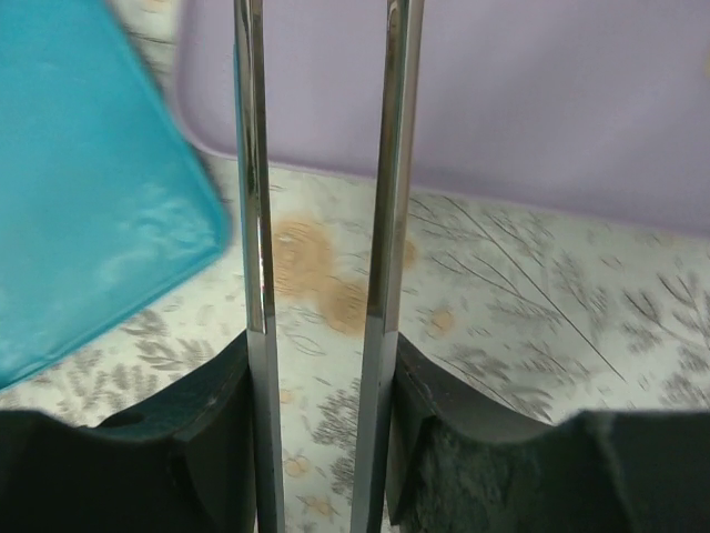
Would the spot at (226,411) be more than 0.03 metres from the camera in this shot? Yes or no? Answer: yes
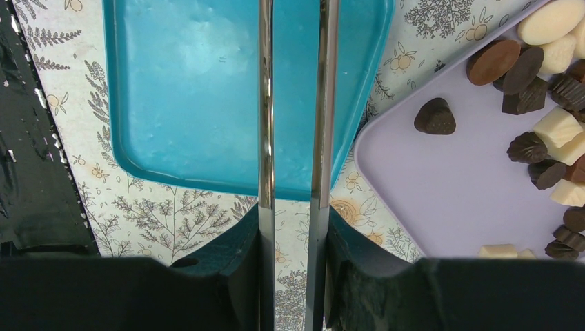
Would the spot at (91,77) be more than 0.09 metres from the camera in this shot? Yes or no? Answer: yes
